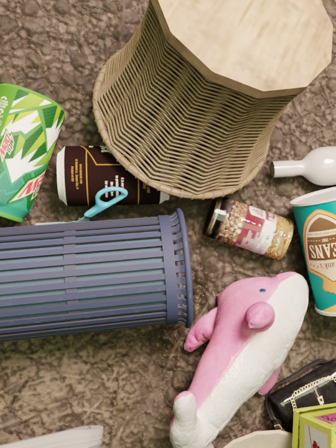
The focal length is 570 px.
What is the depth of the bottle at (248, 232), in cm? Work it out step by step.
Edge pixels: (208, 213), (291, 241)
Actual span ≈ 11.2 cm
Span in pixels = √((291 − 208)² + (241 − 213)²) = 88 px
Depth = focal length × actual span ÷ span in pixels = 570 × 11.2 ÷ 88 = 72.5 cm
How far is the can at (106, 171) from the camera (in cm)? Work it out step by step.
Edge pixels: (57, 193), (168, 194)
Actual span ≈ 13.4 cm
Span in pixels = √((168 − 57)² + (194 − 193)²) = 111 px
Depth = focal length × actual span ÷ span in pixels = 570 × 13.4 ÷ 111 = 68.8 cm
